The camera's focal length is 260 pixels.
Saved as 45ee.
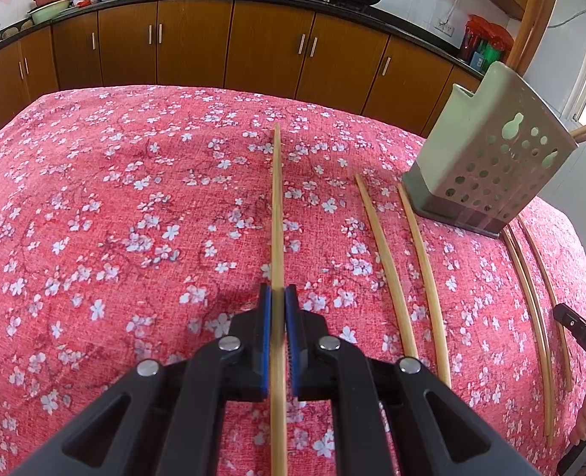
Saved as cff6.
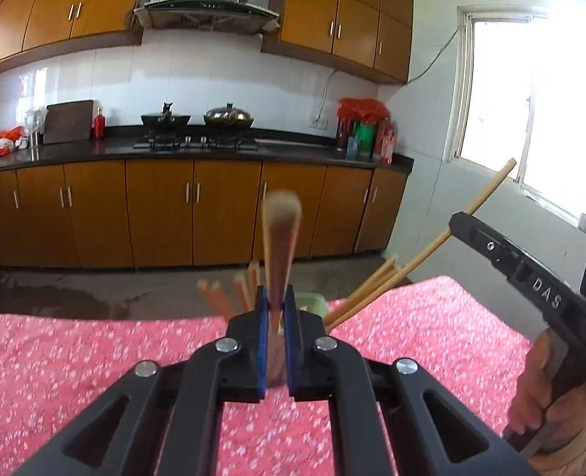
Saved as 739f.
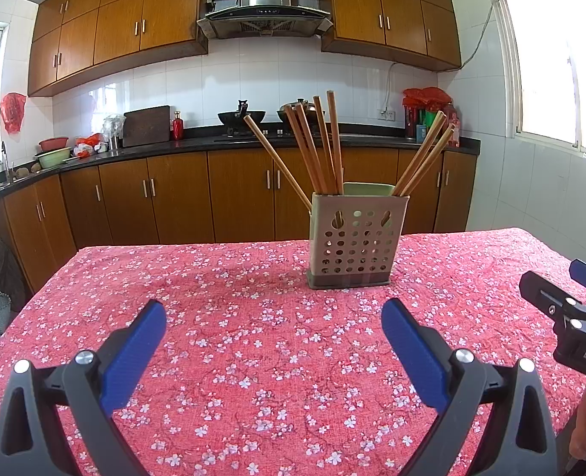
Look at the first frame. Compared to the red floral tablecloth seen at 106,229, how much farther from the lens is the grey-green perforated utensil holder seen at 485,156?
Roughly 2.6 cm.
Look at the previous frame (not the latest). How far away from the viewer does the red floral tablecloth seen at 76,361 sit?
27.9 cm, roughly.
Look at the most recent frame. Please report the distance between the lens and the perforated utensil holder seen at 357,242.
Looks like 35.0 cm.
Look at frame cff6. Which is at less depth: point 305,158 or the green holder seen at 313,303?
The green holder seen at 313,303 is the nearer one.
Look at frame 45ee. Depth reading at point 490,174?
That's 16.1 cm.
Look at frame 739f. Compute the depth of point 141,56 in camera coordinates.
The depth is 127.1 cm.
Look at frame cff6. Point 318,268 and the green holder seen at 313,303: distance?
The distance is about 151.2 cm.
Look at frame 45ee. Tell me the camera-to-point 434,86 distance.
Close to 111.1 cm.
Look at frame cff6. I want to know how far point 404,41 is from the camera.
Close to 151.7 cm.
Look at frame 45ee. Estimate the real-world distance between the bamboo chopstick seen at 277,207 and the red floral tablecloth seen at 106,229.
Somewhere around 10.6 cm.
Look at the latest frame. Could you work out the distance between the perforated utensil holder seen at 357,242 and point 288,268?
They're about 13.0 cm apart.
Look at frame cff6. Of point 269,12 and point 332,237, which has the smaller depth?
It looks like point 269,12 is nearer.
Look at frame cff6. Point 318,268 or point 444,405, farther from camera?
I think point 318,268.
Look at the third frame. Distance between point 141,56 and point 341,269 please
Looks like 194.7 cm.
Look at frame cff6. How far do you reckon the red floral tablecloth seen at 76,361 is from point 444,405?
The distance is about 47.7 cm.
